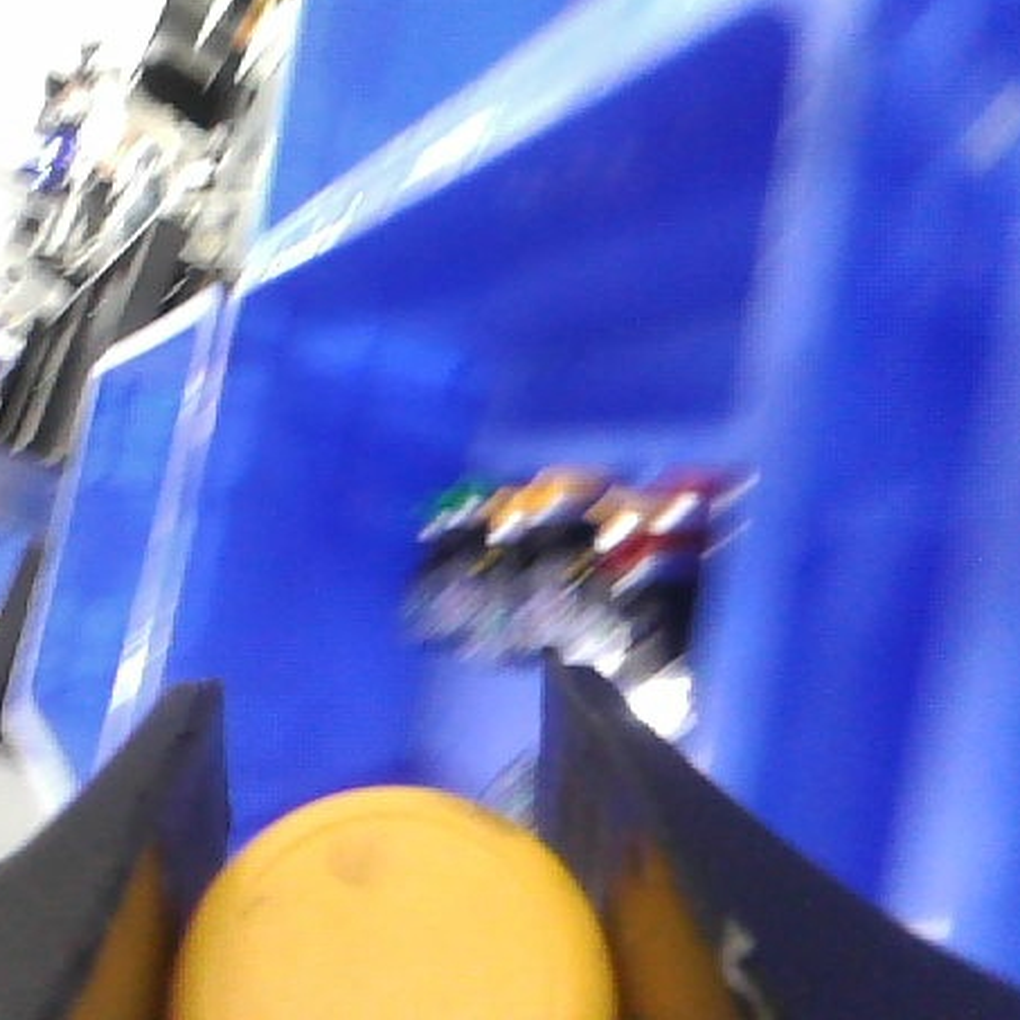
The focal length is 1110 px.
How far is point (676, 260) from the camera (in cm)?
40.3
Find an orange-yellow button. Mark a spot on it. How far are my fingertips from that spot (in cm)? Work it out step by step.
Where the fingertips would meet: pixel (390, 758), depth ≈ 11.7 cm
Orange-yellow button: pixel (386, 901), depth ≈ 9.4 cm
Forward = object depth - fingertip depth = 9.4 - 11.7 = -2.3 cm
Right of the fingertips ≈ -0.1 cm
Down from the fingertips ≈ 0.6 cm
Distance = √(forward² + right² + down²) = √((-2.3)² + (-0.1)² + 0.6²) = 2.4 cm
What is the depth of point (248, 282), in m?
0.567
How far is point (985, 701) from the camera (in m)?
0.164
